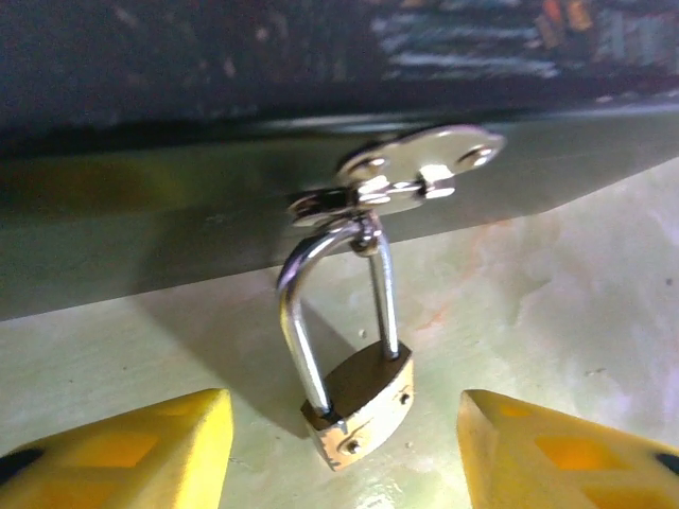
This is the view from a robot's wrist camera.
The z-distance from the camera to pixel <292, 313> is 7.6 cm.
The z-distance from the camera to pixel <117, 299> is 10.6 cm.
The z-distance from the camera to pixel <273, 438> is 11.1 cm.
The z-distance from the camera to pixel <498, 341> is 14.3 cm.
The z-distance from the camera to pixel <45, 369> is 9.7 cm.
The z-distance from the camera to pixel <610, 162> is 9.6 cm.
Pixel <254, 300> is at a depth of 11.8 cm.
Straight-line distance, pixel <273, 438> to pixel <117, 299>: 5.4 cm.
